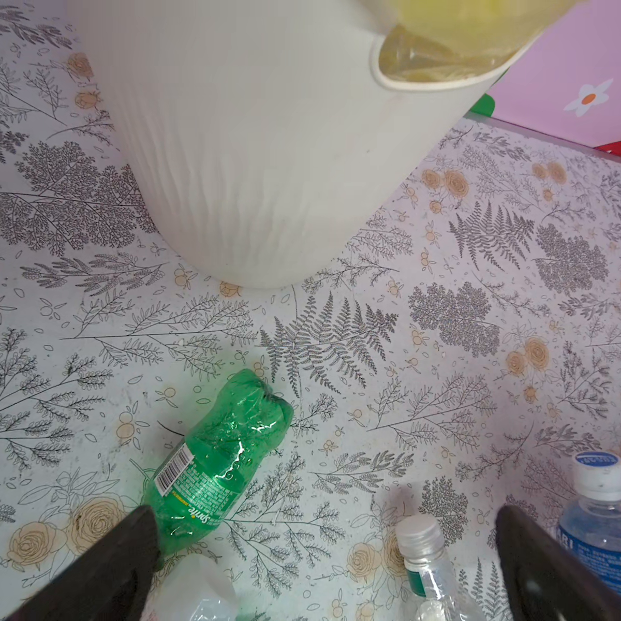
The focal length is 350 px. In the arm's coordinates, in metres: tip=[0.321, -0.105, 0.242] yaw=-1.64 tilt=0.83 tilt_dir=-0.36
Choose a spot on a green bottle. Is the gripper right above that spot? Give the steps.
Green bottle: pixel (204, 475)
Where the gripper would land: (251, 478)
Offset right in the picture ≈ -0.033 m
Offset up in the picture ≈ 0.004 m
Picture right, in the arm's axes = (cos(yaw), sin(yaw)) = (cos(-1.64), sin(-1.64)) = (-0.069, -0.998)
Picture up, in the arm's axes = (-sin(yaw), cos(yaw)) = (0.998, -0.069)
Move = offset right × picture right + offset up × picture up = -0.033 × (-0.069, -0.998) + 0.004 × (0.998, -0.069) = (0.006, 0.033) m
New position = tip + move = (0.321, -0.105) + (0.006, 0.033) = (0.327, -0.072) m
Length of the move = √(0.006² + 0.033²) = 0.034 m
Lined up (within 0.02 m)? 0.034 ≥ 0.02, so no
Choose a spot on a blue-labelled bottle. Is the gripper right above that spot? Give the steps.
Blue-labelled bottle: pixel (618, 540)
Where the gripper would land: (251, 478)
Offset right in the picture ≈ 0.241 m
Offset up in the picture ≈ -0.037 m
Picture right, in the arm's axes = (cos(yaw), sin(yaw)) = (cos(-1.64), sin(-1.64)) = (-0.069, -0.998)
Picture up, in the arm's axes = (-sin(yaw), cos(yaw)) = (0.998, -0.069)
Move = offset right × picture right + offset up × picture up = 0.241 × (-0.069, -0.998) + (-0.037) × (0.998, -0.069) = (-0.054, -0.238) m
New position = tip + move = (0.321, -0.105) + (-0.054, -0.238) = (0.267, -0.343) m
Length of the move = √((-0.054)² + (-0.238)²) = 0.244 m
Lined up (within 0.02 m)? 0.244 ≥ 0.02, so no
